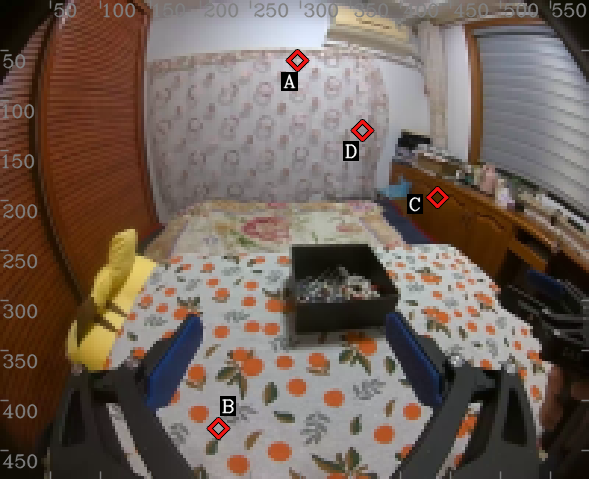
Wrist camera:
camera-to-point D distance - 1.92 m
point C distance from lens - 1.52 m
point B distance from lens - 0.16 m
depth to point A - 1.53 m
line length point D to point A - 0.93 m
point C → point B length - 1.94 m
